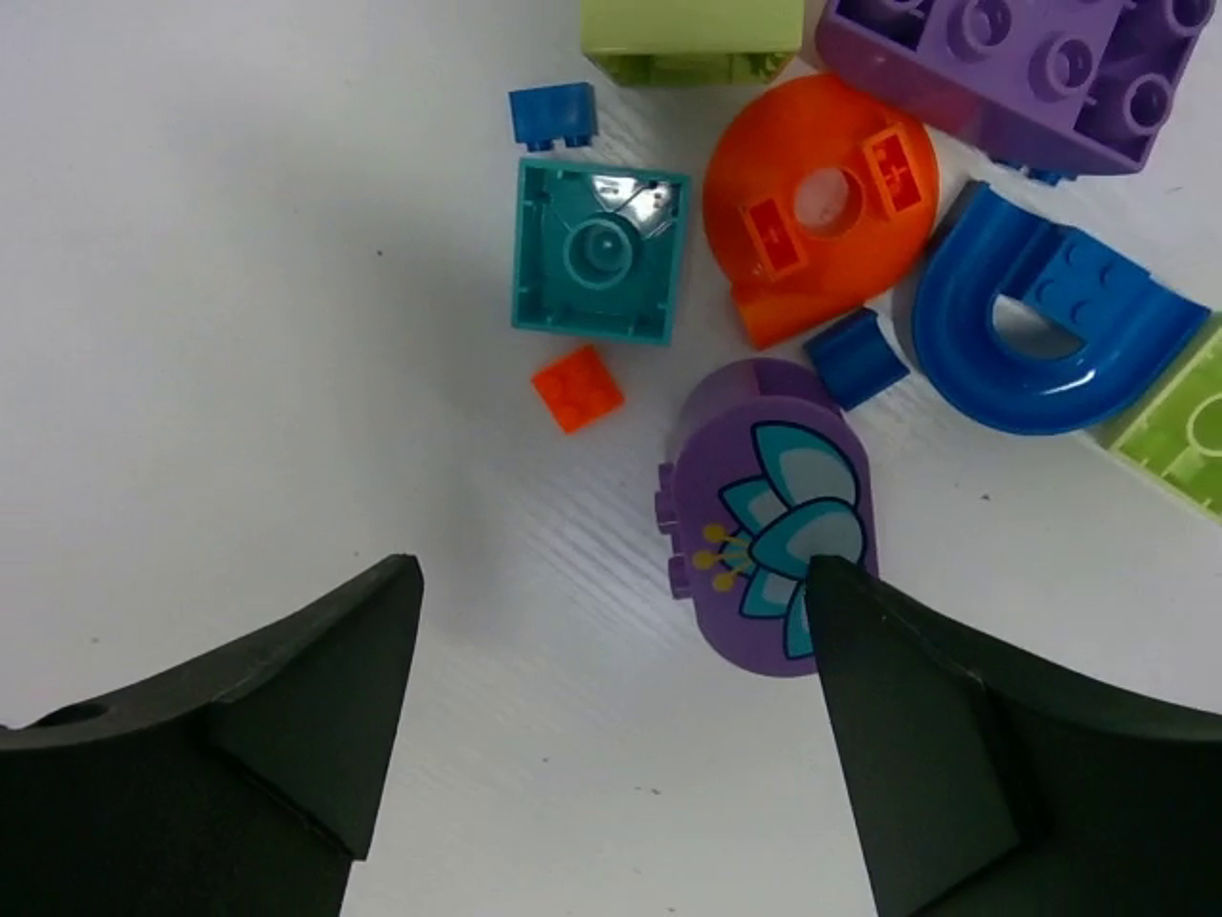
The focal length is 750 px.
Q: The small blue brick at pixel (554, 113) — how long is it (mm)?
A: Around 16 mm.
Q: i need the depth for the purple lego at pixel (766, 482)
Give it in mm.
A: Around 147 mm.
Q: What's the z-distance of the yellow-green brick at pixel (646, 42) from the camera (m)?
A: Around 0.106 m.
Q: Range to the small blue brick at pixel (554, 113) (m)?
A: Around 0.147 m.
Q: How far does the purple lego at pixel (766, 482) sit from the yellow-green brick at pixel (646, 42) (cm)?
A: Around 7.9 cm.
